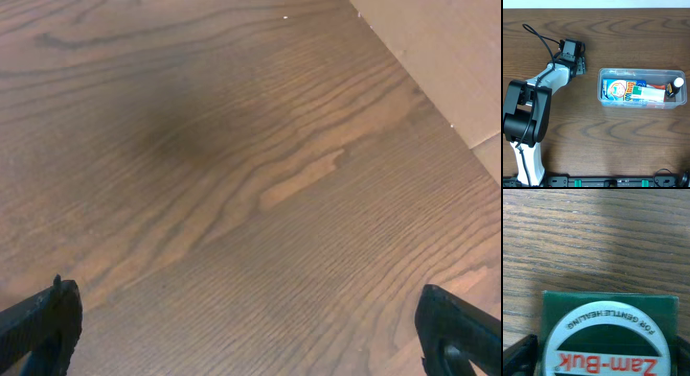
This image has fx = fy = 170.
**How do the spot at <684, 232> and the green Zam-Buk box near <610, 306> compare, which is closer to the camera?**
green Zam-Buk box near <610, 306>

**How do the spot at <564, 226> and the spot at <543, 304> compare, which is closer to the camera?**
spot at <543, 304>

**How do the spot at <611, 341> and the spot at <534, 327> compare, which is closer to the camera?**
spot at <611, 341>

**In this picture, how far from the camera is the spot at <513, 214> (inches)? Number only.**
4.5

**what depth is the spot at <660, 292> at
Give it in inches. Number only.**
4.1

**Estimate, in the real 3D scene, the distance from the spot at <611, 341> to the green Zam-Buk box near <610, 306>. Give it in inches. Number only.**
0.6

